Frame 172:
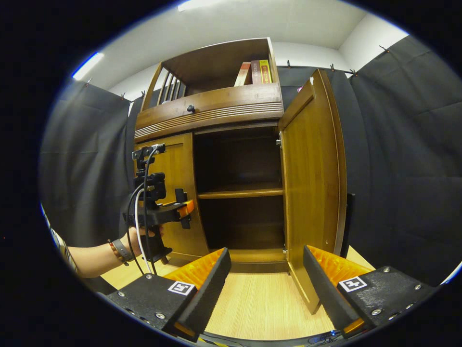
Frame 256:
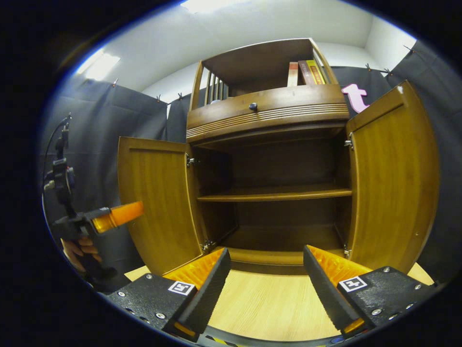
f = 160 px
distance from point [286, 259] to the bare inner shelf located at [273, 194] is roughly 30.3 cm
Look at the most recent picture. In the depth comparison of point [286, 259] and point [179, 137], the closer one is point [286, 259].
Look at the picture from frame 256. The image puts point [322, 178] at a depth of 70.5 cm.
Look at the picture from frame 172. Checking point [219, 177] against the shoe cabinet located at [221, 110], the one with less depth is the shoe cabinet located at [221, 110].
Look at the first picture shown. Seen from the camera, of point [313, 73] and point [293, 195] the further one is point [293, 195].
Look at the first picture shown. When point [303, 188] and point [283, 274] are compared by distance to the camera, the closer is point [303, 188].
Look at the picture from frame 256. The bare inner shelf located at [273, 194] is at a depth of 49.3 cm.
